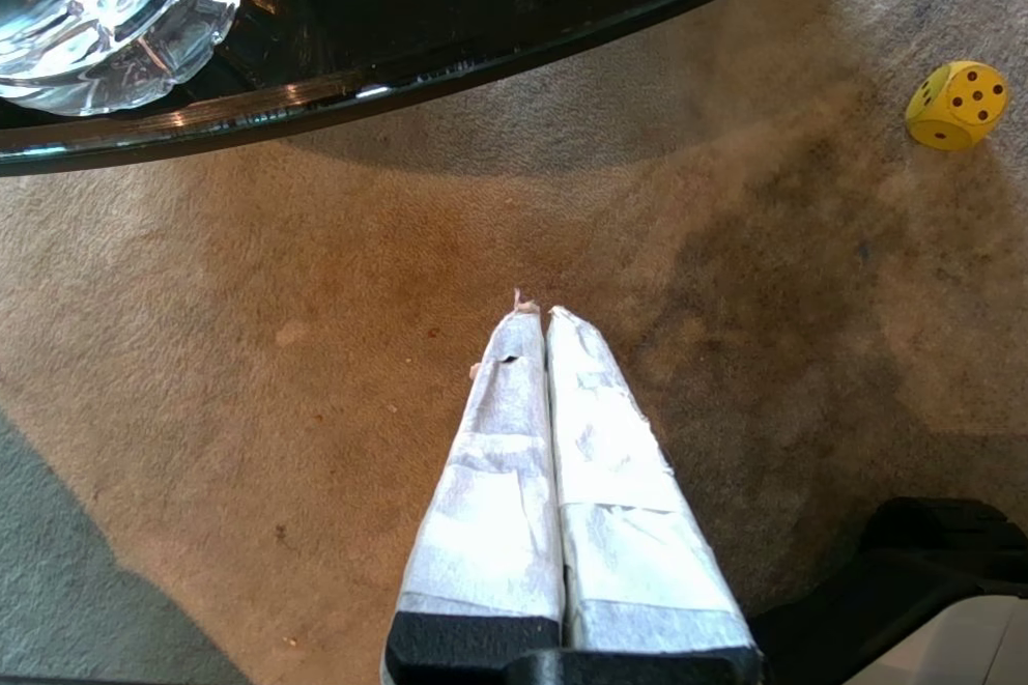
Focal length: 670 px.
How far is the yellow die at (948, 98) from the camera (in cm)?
53.1
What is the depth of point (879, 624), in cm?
34.5
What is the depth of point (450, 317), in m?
0.593
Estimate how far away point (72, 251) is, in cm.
60.1
